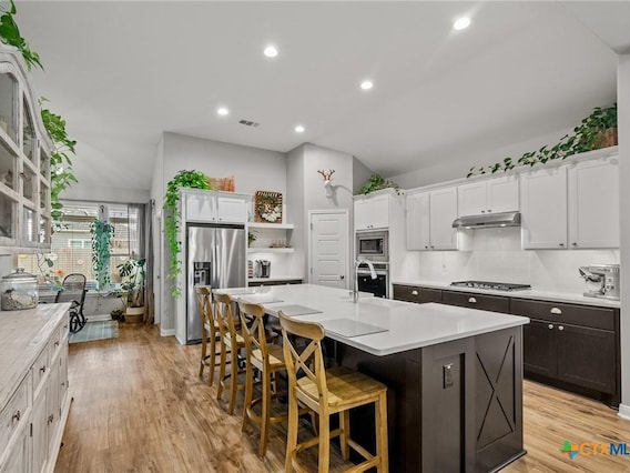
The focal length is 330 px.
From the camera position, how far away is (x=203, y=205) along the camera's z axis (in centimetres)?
494

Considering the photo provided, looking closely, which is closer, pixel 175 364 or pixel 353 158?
pixel 175 364

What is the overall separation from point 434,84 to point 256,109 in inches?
89.0

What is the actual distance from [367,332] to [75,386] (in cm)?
325

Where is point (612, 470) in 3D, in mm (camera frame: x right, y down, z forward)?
(1857, 1460, 2176)

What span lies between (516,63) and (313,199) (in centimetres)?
333

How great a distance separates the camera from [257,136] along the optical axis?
5.47 metres

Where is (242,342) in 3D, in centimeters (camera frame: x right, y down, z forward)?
(-65, 93, 291)

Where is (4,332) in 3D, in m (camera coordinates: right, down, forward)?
(-1.72, 0.53, 1.76)

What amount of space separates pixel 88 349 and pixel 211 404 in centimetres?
284

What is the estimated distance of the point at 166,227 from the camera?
204 inches

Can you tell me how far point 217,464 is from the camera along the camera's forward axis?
2.12 meters

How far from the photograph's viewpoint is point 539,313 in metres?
3.47

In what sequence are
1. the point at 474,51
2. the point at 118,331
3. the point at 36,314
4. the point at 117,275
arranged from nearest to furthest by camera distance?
the point at 36,314, the point at 474,51, the point at 118,331, the point at 117,275

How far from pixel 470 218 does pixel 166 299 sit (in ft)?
15.5

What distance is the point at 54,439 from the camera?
1.99 metres

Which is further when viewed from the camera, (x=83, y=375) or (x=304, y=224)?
(x=304, y=224)

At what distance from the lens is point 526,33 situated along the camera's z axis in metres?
3.16

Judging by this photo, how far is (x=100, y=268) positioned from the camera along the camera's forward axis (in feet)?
22.1

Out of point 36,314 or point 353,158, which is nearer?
point 36,314

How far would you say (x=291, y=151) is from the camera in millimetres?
6219

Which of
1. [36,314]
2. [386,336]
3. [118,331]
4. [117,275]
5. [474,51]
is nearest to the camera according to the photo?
[386,336]

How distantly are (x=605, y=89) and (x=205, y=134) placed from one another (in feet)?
16.7
